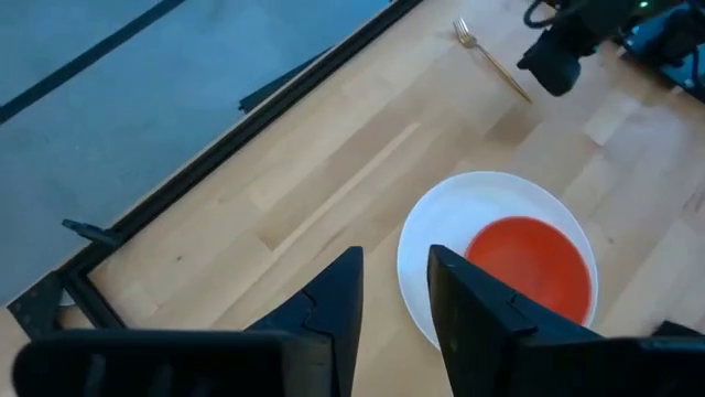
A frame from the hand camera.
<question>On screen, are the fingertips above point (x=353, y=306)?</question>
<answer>yes</answer>
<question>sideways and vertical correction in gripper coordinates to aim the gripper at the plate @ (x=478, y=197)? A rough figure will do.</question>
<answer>16 cm to the right, 11 cm down</answer>
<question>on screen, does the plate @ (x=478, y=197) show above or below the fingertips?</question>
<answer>above</answer>
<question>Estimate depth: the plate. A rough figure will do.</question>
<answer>51 cm</answer>
